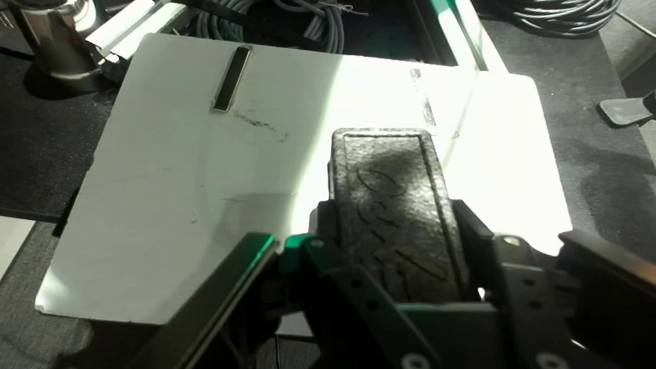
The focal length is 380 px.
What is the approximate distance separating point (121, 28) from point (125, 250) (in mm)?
189

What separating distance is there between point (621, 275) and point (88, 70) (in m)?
0.37

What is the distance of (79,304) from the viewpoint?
0.19m

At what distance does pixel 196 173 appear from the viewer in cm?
23.1

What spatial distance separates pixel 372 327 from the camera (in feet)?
0.26

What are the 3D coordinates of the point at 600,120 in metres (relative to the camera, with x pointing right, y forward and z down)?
(0.276, 0.380, -0.066)

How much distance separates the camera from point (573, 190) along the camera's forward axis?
33.2cm

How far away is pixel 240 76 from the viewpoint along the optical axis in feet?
0.89

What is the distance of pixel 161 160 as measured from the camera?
0.764ft

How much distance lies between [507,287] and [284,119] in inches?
7.51

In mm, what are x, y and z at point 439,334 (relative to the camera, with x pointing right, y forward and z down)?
(26, 88, 35)

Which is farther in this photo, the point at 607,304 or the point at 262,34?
the point at 262,34

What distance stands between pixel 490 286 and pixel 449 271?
0.01 meters

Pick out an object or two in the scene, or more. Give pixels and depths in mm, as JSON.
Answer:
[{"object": "metal cylinder", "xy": [57, 45], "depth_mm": 286}, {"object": "dark strip", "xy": [232, 79], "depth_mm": 267}, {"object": "dark rectangular block", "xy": [385, 169], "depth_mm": 159}]

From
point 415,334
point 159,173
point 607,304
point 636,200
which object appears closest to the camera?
point 415,334

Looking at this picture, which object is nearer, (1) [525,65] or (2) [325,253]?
(2) [325,253]

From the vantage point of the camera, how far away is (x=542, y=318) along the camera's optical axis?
84 mm

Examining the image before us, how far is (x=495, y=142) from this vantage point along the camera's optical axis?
264 millimetres
